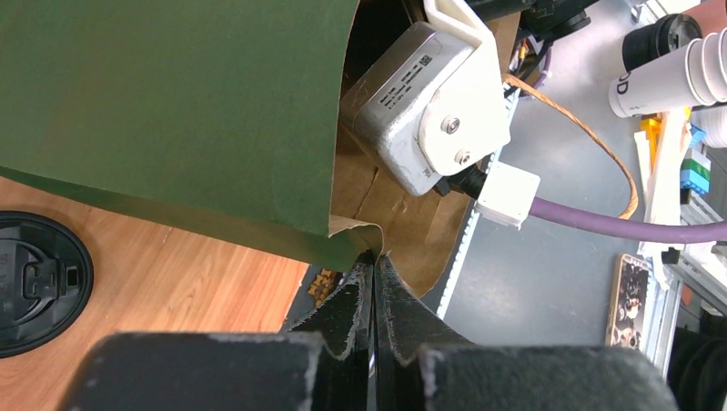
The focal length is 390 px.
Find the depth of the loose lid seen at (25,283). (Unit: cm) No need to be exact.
~26 centimeters
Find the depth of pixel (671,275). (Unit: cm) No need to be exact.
~62 centimeters
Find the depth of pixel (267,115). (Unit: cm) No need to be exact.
~9 centimeters
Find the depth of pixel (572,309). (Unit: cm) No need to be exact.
~52 centimeters
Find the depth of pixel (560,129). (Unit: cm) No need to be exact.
~54 centimeters
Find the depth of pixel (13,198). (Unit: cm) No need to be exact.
~28 centimeters
